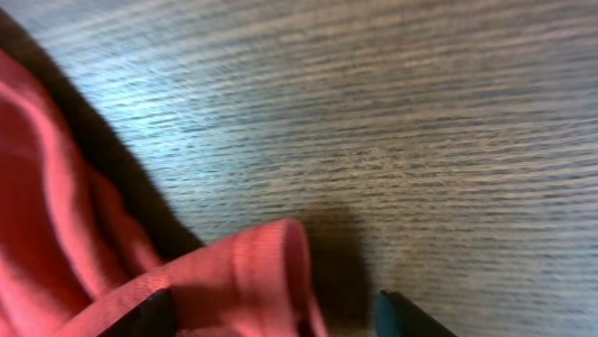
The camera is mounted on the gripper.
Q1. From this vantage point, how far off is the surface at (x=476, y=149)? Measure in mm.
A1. 88

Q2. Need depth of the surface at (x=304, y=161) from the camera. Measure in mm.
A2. 100

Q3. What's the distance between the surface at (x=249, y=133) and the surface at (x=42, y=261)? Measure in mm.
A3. 80

